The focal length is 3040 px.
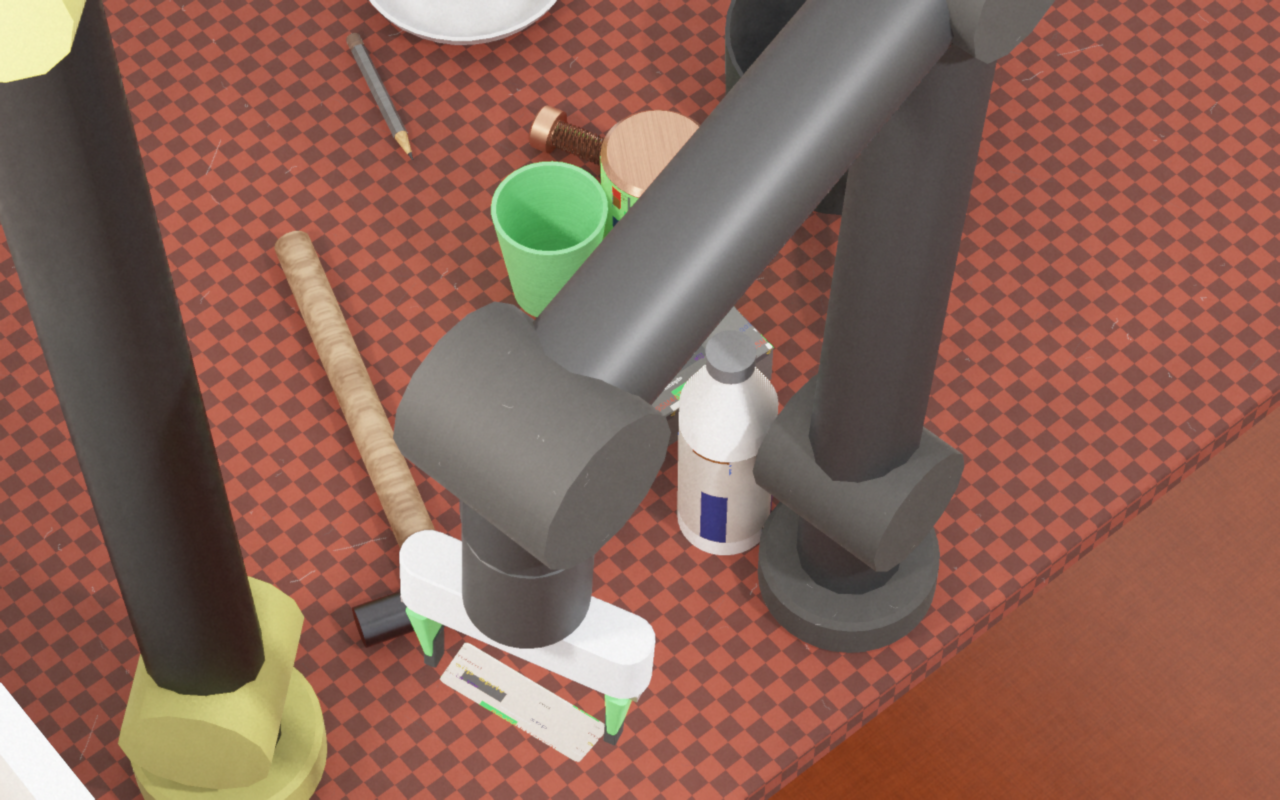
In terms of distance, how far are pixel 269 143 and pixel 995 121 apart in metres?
0.504

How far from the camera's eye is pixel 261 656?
1.730 meters

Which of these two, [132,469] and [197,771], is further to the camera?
[197,771]

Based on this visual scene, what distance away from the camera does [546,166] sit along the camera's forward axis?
6.503ft

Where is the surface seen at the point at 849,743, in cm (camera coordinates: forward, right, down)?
(274.9, 18.9, 31.1)

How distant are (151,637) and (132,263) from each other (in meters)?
0.339

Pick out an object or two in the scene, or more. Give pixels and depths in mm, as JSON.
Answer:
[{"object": "pencil", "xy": [379, 91], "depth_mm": 2117}, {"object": "cup", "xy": [547, 224], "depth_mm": 2023}]

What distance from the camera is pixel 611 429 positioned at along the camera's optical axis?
1.332m

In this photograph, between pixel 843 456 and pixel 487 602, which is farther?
pixel 843 456

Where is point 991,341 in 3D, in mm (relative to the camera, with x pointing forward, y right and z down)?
(2012, 233, -39)

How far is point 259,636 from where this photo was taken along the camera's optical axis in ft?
5.636

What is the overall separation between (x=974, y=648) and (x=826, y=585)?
3.165 ft

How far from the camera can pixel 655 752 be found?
1845mm

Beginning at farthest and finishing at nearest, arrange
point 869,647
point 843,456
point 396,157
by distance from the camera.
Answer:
point 396,157 > point 869,647 > point 843,456

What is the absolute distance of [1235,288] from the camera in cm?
203.5

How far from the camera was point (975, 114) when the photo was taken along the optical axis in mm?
1517

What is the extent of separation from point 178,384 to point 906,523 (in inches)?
19.36

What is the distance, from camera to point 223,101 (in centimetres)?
212.5
